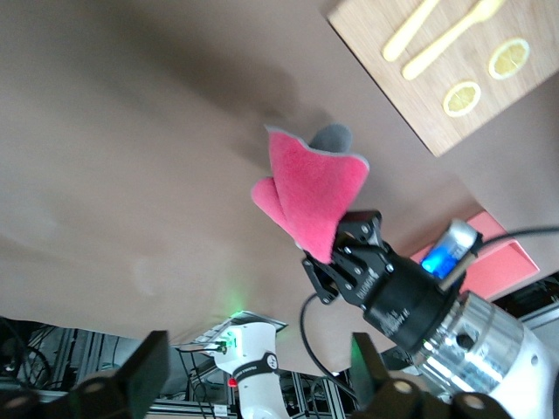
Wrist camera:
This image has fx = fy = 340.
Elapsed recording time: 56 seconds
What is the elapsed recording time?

The elapsed recording time is 56 seconds.

What is the depth value of pixel x=219, y=131 (mm)? Tell me briefly.

Looks like 514 mm.

What's the distance to the cloth @ x=314, y=188 from the camera position (mm)? Tell me briefly.

Close to 324 mm.

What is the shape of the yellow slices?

The yellow slices are round.

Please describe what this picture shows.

The picture shows a black robotic gripper near a pink and grey cloth over a plain tabletop, with a wooden board bearing utensils and lemon slices, a pink object, and part of a white robot arm also in view.

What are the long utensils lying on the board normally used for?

Cooking or eating food

